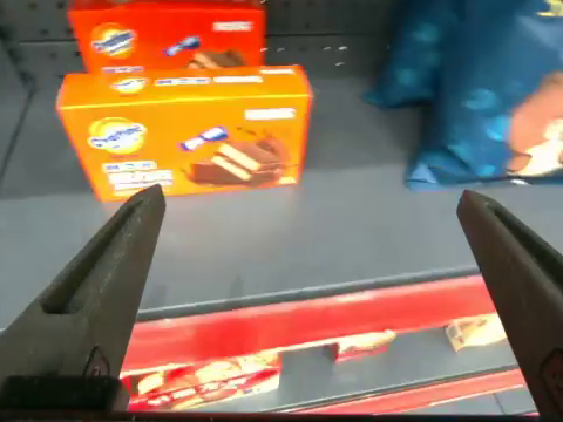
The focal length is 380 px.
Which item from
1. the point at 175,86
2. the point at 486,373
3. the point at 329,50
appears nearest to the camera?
the point at 175,86

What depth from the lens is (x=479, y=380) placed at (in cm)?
67.4

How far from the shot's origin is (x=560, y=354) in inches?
3.01

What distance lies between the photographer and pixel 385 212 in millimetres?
341

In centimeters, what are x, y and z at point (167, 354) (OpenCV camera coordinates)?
(-8.2, 10.3, 27.8)

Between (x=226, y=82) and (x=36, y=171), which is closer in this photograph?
(x=226, y=82)

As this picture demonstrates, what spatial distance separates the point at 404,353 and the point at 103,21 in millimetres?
653

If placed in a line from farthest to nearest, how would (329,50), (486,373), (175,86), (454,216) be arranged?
(486,373)
(329,50)
(454,216)
(175,86)

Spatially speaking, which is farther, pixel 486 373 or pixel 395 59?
pixel 486 373

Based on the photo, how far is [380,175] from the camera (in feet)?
1.221

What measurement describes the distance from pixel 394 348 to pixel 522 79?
519mm

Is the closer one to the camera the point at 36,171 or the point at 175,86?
the point at 175,86

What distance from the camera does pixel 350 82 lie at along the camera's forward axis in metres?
0.475

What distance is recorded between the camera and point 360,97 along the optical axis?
455 mm

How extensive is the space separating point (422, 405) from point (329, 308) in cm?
53.1

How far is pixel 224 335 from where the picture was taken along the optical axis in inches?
11.00

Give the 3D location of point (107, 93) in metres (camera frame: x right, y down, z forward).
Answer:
(-0.121, -0.082, 0.268)

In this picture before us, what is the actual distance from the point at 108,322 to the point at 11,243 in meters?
0.279

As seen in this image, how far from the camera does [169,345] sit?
274 mm

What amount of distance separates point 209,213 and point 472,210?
0.248 meters

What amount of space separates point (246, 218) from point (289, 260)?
0.181 ft

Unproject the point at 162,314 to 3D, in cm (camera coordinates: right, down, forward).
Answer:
(-8.3, 7.3, 27.1)

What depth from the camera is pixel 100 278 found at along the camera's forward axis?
0.085 m
